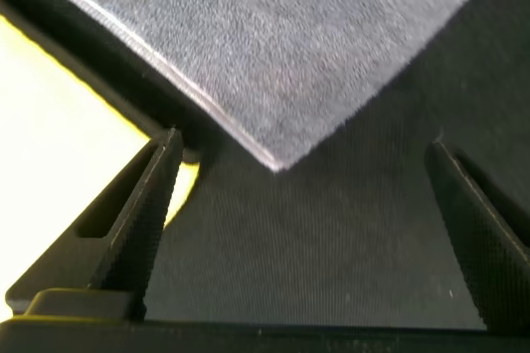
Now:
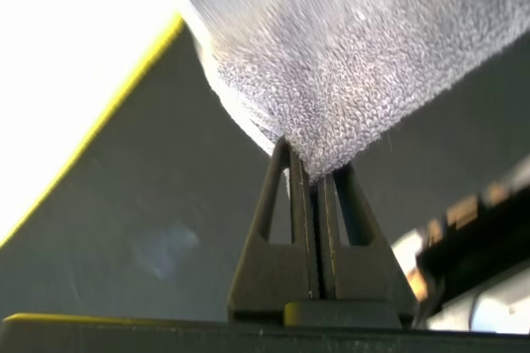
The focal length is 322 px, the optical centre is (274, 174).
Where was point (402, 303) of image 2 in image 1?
on the gripper
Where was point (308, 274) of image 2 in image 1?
on the gripper
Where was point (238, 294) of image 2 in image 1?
on the gripper
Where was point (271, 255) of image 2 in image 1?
on the gripper
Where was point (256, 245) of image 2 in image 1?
on the gripper
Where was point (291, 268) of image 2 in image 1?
on the gripper
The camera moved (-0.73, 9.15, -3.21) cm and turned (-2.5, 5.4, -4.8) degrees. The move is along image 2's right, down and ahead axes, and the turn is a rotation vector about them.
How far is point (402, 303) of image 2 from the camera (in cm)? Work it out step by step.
Same point in image 1: it moves with the camera, so can't triangulate
Depth ≈ 7.4 cm
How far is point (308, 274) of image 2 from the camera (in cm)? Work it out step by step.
Same point in image 1: it moves with the camera, so can't triangulate
Depth ≈ 7.9 cm
